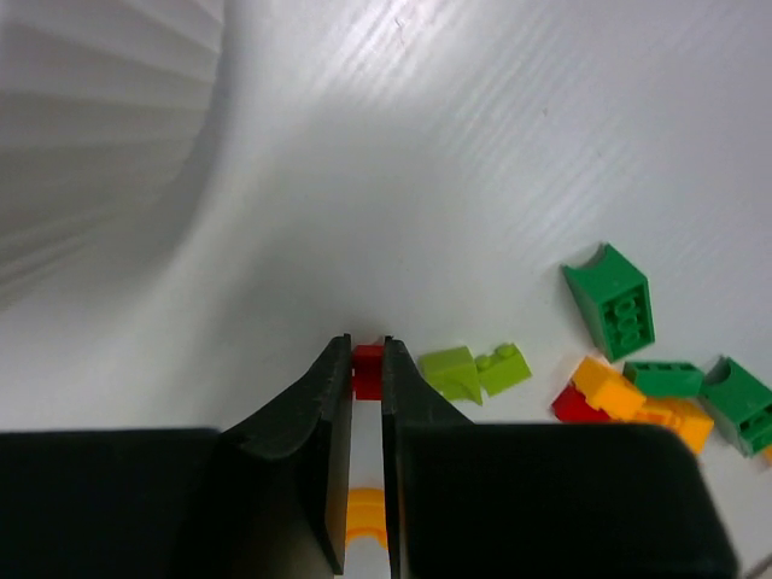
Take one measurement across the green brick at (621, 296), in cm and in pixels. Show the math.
Actual size ≈ 2.0 cm
Edges: (582, 315), (647, 285)
Size in the image = √((647 - 582)² + (315 - 285)²) = 72 px
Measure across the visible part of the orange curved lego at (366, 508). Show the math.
Actual size ≈ 1.7 cm
Edges: (366, 489), (366, 536)
Size in the image = 536 - 489 = 47 px
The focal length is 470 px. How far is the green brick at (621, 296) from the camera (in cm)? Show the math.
Depth = focal length · actual size / size in the image = 470 · 2.0 / 72 = 13.1 cm
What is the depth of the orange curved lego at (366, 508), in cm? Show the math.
Depth = focal length · actual size / size in the image = 470 · 1.7 / 47 = 17.0 cm
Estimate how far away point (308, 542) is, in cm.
6.6
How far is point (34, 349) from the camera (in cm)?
14.5
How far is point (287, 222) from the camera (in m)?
0.138
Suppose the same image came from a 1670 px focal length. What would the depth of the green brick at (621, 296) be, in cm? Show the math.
Depth = focal length · actual size / size in the image = 1670 · 2.0 / 72 = 46.4 cm
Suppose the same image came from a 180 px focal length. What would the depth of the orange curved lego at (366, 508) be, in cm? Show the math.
Depth = focal length · actual size / size in the image = 180 · 1.7 / 47 = 6.5 cm
